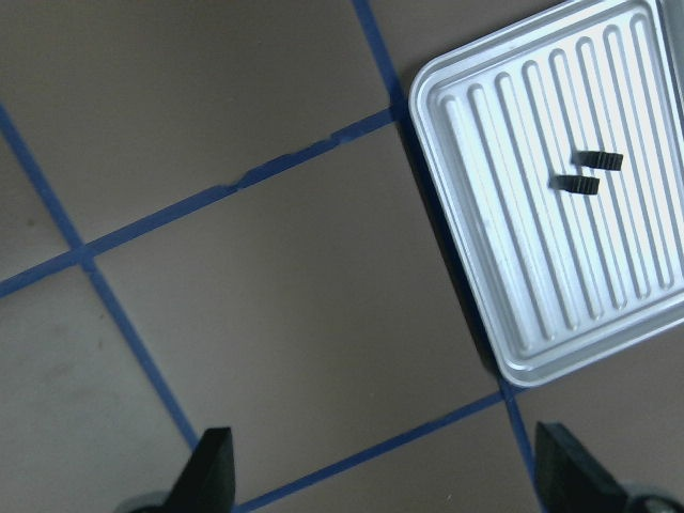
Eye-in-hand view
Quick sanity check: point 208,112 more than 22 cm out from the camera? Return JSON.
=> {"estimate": true}
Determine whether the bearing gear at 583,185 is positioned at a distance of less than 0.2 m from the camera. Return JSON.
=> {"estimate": false}
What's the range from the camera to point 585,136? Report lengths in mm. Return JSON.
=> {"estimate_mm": 356}
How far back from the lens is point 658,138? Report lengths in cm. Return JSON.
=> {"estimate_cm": 36.2}
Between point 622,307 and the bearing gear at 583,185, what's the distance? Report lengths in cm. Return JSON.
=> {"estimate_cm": 11.0}
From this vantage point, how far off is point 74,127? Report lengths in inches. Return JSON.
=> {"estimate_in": 12.6}
